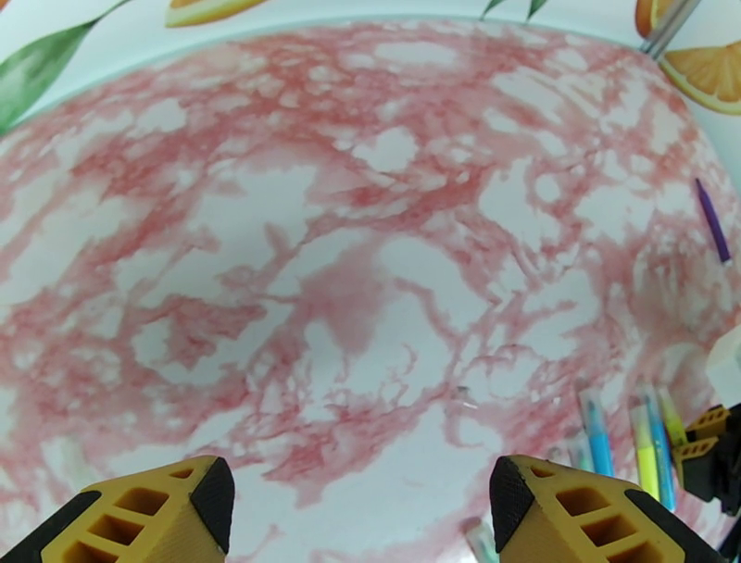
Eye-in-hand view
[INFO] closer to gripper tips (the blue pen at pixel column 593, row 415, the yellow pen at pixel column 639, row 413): the blue pen
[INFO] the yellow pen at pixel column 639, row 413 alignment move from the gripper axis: right: 8.8 inches, down: 4.6 inches
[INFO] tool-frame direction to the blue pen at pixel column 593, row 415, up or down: down
